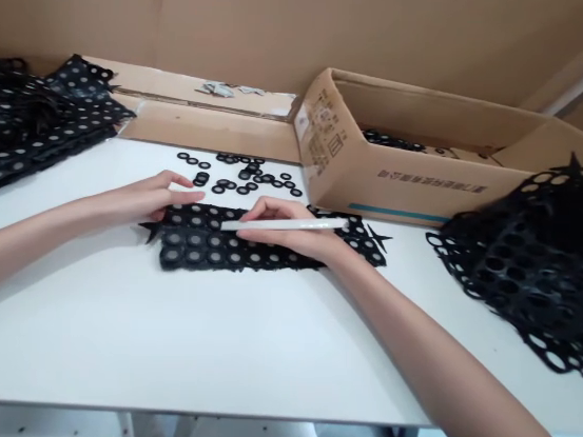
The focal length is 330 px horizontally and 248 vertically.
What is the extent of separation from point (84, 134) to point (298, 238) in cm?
33.2

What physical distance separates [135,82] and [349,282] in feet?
2.036

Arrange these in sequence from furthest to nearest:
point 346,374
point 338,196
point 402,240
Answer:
1. point 402,240
2. point 338,196
3. point 346,374

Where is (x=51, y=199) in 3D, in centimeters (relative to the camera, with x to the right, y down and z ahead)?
(-25.9, -2.4, 33.6)

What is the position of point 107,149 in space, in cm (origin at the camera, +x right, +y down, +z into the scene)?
(-26.2, -12.6, 43.0)

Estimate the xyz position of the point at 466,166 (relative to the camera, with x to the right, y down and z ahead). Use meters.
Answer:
(0.202, -0.082, 0.405)

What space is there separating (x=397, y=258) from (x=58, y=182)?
0.435 meters

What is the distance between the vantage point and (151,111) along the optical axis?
0.532 m

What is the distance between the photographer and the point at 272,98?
718 mm

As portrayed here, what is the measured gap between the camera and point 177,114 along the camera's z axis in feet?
1.806

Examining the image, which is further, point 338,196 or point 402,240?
point 402,240

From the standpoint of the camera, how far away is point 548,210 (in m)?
0.460

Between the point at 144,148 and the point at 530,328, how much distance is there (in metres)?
0.555

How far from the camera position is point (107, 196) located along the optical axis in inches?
11.00

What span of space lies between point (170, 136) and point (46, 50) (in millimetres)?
303

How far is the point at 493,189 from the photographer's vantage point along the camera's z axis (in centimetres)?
44.1

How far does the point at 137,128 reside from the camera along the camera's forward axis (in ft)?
1.594

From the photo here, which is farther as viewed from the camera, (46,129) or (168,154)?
(168,154)

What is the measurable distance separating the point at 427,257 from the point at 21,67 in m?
0.756

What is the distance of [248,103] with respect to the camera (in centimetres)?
66.5

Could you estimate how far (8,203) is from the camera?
0.319 metres

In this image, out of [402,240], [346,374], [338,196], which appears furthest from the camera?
[402,240]
